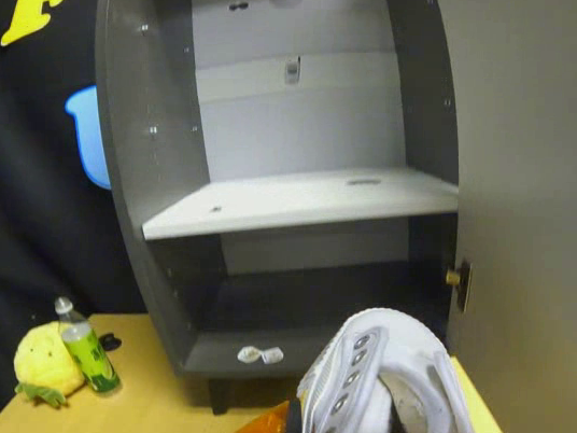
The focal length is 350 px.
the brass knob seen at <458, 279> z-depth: 14.5in.
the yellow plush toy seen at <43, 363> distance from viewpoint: 16.9in.
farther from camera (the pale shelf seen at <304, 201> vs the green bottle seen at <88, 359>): The green bottle.
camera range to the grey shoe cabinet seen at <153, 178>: 15.0in.
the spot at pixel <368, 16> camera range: 20.0in.
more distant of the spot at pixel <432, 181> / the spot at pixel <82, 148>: The spot at pixel <82, 148>.
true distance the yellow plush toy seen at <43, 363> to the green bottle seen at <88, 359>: 4.0in.
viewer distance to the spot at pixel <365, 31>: 20.4in.
